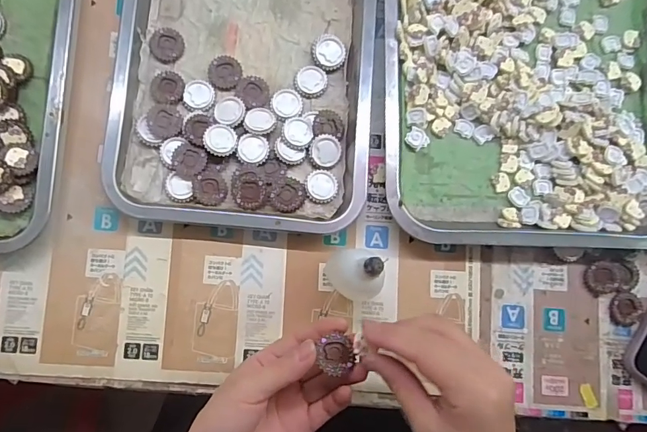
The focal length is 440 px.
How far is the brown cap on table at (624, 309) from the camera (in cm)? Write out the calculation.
Opposite edges: (608, 309), (644, 309)
Real size ~ 3.1 cm
Size in the image = 644 - 608 = 36 px
Depth = focal length * real size / size in the image = 440 * 3.1 / 36 = 37.9 cm
